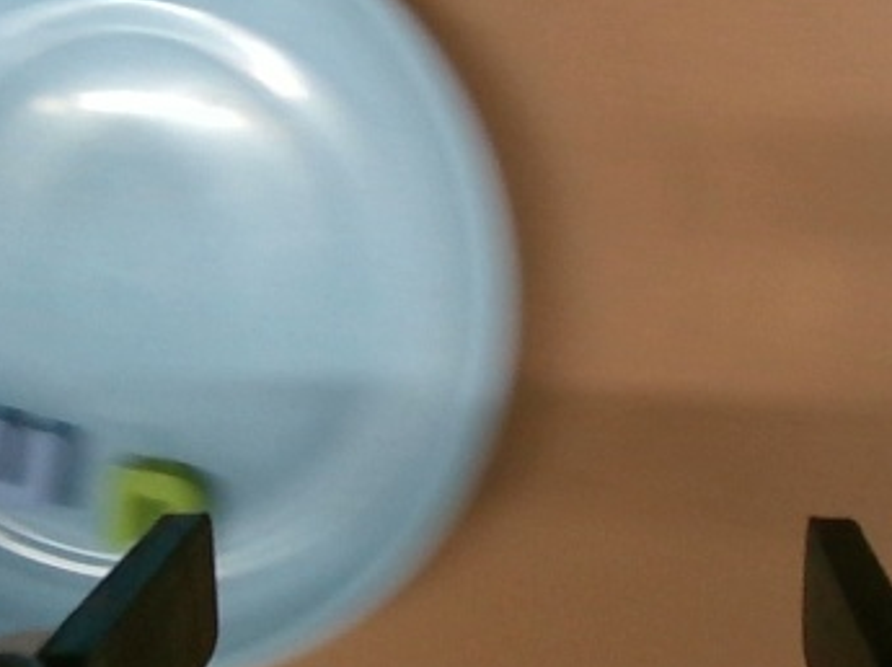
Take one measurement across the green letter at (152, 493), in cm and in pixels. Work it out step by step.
True size ≈ 2.5 cm
Endpoints: (106, 514), (195, 474)
Size in the image = √((195 - 106)² + (514 - 474)²) = 98 px
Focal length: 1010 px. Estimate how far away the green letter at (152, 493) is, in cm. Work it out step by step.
Distance = focal length · true size / size in the image = 1010 · 2.5 / 98 = 25.8 cm
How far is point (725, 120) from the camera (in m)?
0.248
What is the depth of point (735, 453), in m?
0.258
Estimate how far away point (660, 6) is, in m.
0.245
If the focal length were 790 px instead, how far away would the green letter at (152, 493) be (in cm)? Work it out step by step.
Distance = focal length · true size / size in the image = 790 · 2.5 / 98 = 20.2 cm
